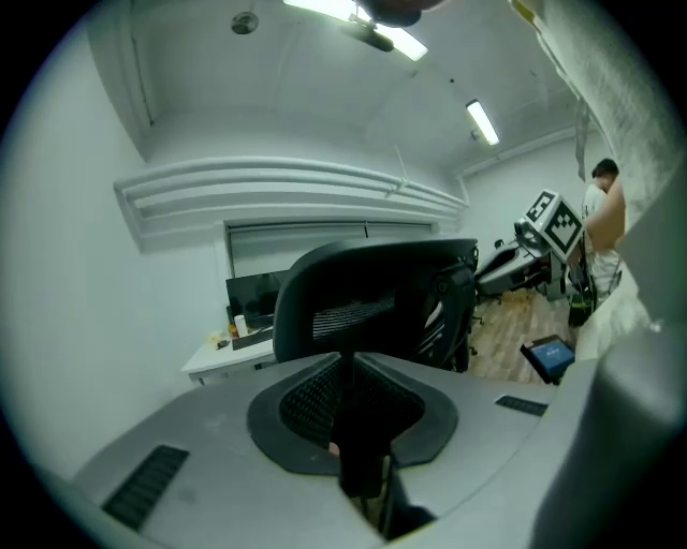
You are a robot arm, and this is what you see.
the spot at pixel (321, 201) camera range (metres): 1.8
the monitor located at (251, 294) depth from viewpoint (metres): 1.2
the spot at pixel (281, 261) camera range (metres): 1.7
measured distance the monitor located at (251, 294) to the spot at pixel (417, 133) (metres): 3.3
